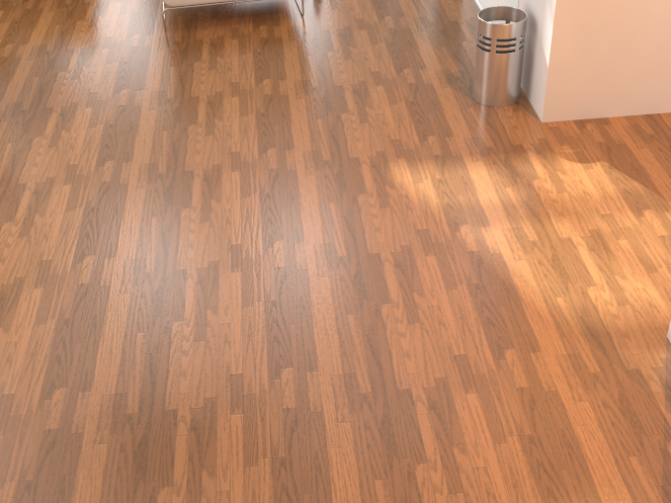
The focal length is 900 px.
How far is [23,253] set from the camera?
150 inches

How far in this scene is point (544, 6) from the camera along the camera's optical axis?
4388mm

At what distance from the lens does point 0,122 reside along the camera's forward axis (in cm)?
481

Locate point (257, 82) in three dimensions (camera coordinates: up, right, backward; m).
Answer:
(0.95, -0.44, -5.09)

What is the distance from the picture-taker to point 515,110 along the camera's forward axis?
4.70m

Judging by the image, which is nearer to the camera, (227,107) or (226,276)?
(226,276)

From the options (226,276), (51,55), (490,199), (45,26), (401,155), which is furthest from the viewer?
(45,26)

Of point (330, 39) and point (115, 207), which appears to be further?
point (330, 39)

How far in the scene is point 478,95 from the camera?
4763 millimetres

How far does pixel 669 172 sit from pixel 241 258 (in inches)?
79.1

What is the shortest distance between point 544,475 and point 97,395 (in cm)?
153

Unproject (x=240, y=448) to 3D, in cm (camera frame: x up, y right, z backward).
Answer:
(-64, -31, -289)

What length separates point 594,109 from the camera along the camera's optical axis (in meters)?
4.57

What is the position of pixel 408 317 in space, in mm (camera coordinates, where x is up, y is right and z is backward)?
(-249, 275, -3388)

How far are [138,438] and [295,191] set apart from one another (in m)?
1.57

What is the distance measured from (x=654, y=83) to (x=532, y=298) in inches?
66.3

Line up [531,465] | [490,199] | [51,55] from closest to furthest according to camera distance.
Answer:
[531,465] < [490,199] < [51,55]

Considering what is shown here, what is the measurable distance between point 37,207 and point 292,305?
4.65 ft

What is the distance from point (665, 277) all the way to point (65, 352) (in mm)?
2315

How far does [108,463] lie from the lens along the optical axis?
2854 millimetres

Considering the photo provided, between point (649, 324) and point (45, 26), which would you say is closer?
point (649, 324)

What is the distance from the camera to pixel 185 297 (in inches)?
139

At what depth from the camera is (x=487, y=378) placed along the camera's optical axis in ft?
10.2
